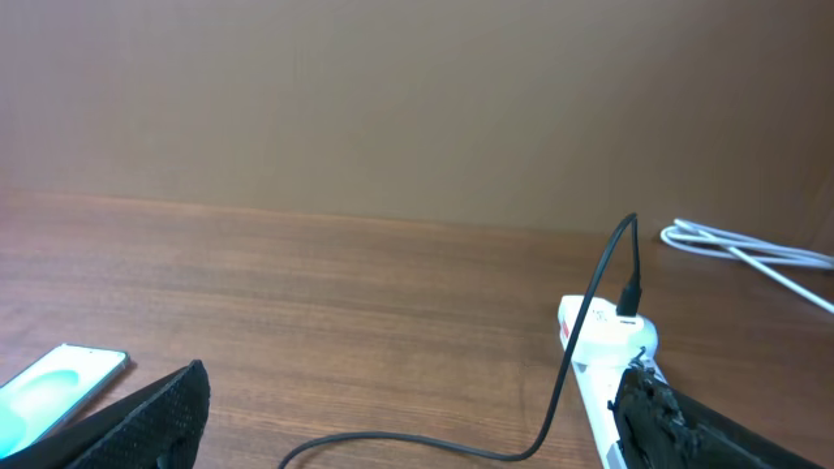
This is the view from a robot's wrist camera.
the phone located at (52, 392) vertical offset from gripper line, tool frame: down by 16.4 cm
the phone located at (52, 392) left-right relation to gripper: left
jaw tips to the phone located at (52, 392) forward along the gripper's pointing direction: 15.8 cm
